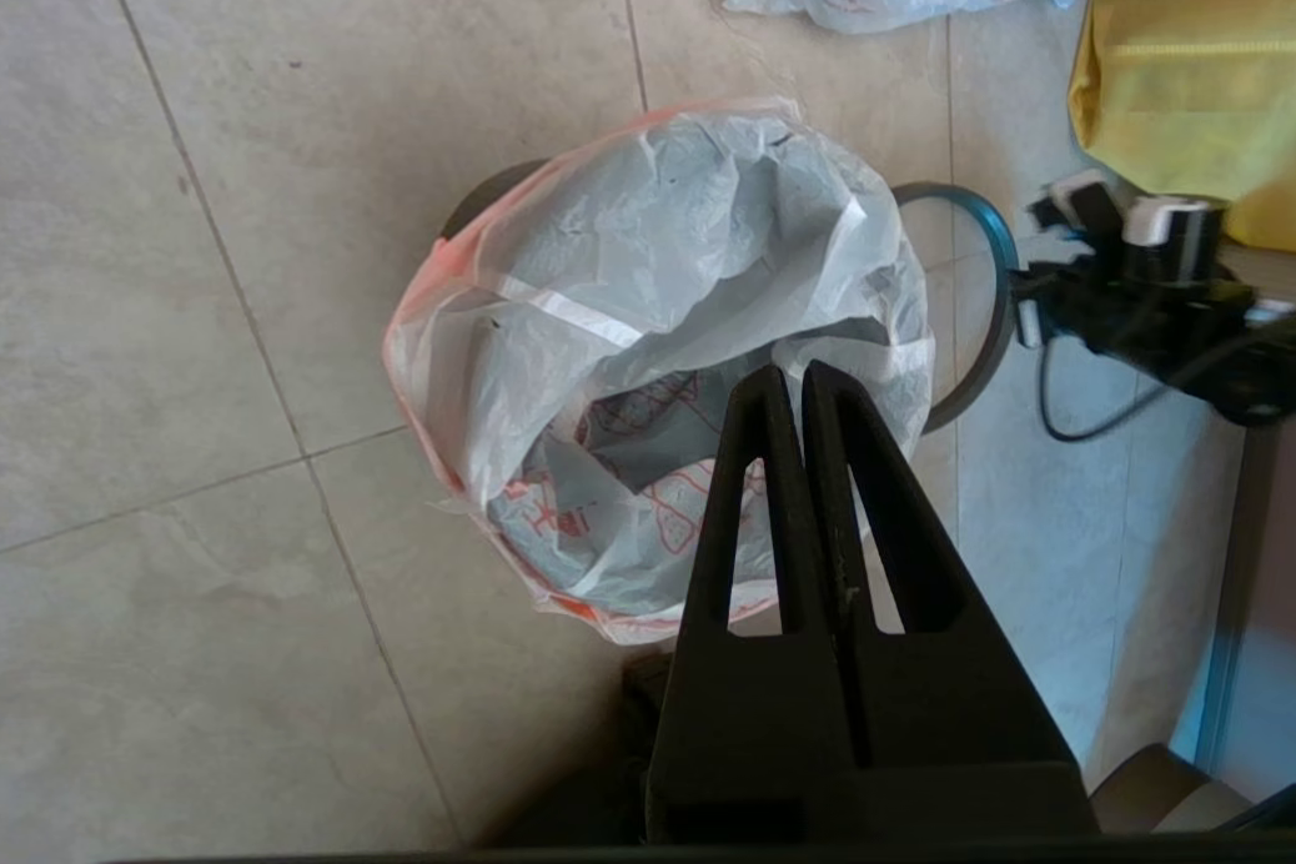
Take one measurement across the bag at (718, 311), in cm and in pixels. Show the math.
Actual size ~ 24.4 cm
Opposite edges: (470, 504), (885, 183)
Size in pixels = sqrt((885 - 470)**2 + (504 - 183)**2) = 525 px
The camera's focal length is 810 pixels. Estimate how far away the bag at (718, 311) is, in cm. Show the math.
Distance = focal length * actual size / size in pixels = 810 * 24.4 / 525 = 37.6 cm
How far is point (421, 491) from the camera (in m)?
0.63
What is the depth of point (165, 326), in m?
0.52
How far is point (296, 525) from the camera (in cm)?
59.4
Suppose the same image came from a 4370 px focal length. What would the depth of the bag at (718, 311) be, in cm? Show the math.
Distance = focal length * actual size / size in pixels = 4370 * 24.4 / 525 = 203.1 cm
